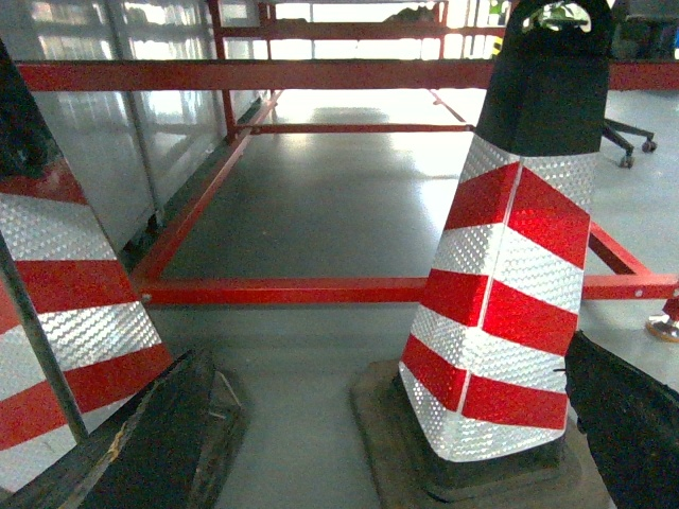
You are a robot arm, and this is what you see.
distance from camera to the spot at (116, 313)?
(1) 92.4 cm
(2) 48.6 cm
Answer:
2
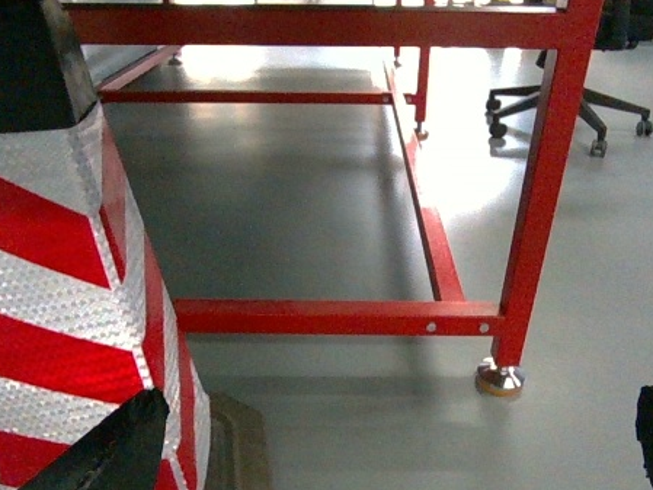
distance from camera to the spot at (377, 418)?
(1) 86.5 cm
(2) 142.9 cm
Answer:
1
